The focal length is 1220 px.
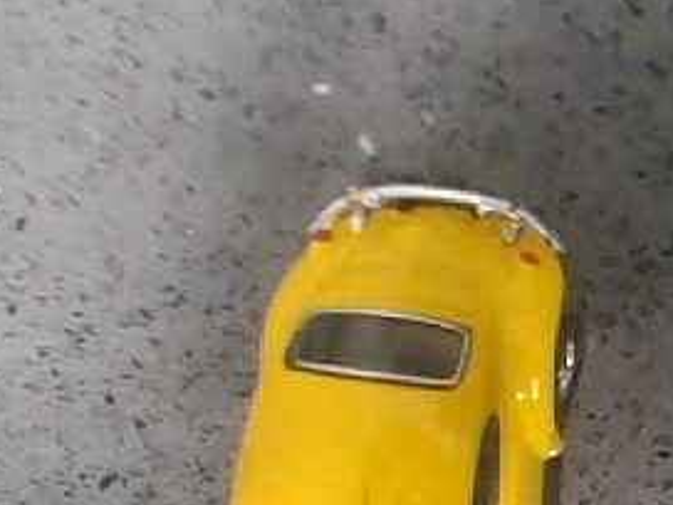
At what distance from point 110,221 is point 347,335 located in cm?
7.5

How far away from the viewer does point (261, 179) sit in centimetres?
20.8

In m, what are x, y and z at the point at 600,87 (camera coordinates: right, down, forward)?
(0.040, -0.025, 0.187)

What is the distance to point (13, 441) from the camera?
0.226 m

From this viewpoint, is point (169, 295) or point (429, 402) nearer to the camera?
point (429, 402)

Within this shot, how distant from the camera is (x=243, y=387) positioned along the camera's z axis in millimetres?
209

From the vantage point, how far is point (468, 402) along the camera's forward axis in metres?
0.153

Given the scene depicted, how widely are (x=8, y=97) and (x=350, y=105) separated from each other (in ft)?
0.217

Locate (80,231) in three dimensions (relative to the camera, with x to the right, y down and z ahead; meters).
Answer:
(-0.045, -0.004, 0.221)

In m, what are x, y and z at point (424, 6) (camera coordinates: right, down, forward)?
(0.014, -0.039, 0.198)

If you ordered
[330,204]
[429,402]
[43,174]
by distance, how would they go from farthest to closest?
[43,174] > [330,204] > [429,402]

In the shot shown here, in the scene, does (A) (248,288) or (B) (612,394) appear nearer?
(B) (612,394)

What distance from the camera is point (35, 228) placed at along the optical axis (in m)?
0.225

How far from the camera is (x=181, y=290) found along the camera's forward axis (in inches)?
8.41

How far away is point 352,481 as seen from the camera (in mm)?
151

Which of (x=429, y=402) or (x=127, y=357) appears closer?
(x=429, y=402)

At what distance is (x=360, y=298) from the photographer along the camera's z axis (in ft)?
0.531

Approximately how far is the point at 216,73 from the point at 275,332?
0.201 feet

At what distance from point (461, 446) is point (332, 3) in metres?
0.085

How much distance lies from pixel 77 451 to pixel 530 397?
0.313 ft

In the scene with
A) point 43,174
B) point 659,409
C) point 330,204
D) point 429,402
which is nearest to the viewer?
point 429,402

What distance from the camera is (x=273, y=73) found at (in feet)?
0.682

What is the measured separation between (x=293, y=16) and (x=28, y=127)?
2.14 inches
